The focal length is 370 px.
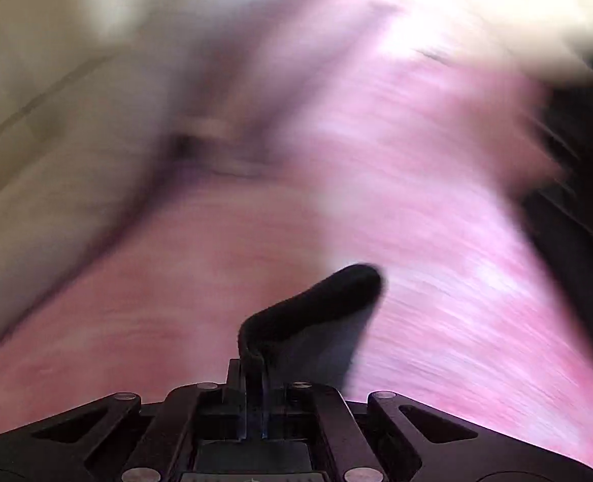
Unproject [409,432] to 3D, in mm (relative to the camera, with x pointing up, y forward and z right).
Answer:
(-39, 70, 25)

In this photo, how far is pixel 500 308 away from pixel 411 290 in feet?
0.252

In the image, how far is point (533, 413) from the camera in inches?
7.58

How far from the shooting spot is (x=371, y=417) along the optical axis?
8.3cm

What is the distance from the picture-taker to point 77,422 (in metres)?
0.068

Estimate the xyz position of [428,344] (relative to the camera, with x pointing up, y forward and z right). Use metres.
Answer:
(-0.073, 0.263, 0.100)

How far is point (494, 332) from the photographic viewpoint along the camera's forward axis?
0.818ft

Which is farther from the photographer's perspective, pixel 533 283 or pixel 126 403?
pixel 533 283

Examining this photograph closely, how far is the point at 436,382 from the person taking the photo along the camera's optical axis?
238mm

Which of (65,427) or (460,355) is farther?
(460,355)

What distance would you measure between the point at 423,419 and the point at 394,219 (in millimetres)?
296

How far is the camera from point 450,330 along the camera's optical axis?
0.867 ft

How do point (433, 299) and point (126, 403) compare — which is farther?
point (433, 299)

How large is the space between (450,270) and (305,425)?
0.823 feet

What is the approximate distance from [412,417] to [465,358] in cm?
19.1

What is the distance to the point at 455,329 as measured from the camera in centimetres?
26.3

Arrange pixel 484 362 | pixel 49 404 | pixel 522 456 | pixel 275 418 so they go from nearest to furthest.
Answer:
pixel 522 456, pixel 275 418, pixel 484 362, pixel 49 404

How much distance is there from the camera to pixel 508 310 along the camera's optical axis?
25.8cm

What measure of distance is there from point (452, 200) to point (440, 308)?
0.412 feet

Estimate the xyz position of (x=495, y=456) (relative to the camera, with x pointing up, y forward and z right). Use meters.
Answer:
(-0.040, 0.058, 0.041)

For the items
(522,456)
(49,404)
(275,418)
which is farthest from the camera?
(49,404)

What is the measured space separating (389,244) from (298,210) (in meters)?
0.110

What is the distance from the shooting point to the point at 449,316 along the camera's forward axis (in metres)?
0.273
